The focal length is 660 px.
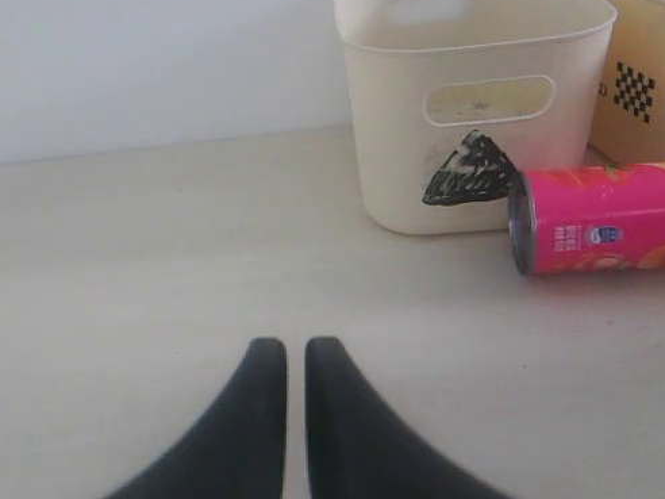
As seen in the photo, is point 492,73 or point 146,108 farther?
point 146,108

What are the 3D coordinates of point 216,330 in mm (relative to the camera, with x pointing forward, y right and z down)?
(415, -72, 51)

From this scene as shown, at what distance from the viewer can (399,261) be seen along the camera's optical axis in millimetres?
465

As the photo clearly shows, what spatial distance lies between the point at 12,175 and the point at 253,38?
0.265 metres

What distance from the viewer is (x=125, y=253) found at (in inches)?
19.52

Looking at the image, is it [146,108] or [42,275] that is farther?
[146,108]

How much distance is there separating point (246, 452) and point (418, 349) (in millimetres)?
319

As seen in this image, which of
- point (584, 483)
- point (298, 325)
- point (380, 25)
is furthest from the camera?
point (380, 25)

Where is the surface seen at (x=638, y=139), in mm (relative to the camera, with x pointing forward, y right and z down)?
(489, 218, -78)

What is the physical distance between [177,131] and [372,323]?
347 mm

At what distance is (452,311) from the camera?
416mm

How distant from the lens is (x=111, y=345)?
0.409 meters

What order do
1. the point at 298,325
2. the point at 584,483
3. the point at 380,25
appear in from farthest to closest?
the point at 380,25
the point at 298,325
the point at 584,483

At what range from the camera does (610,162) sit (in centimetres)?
54.0

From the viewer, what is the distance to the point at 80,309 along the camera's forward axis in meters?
0.441

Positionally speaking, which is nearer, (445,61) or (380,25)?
(445,61)

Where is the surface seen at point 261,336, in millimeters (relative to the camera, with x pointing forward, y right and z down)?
(406, -43, 53)

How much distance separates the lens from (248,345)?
40.0 centimetres

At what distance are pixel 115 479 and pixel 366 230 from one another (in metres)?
0.253

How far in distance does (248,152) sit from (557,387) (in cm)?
38.1

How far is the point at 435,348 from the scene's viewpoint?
1.278 feet

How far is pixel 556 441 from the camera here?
0.332 metres

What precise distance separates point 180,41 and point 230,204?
173 mm
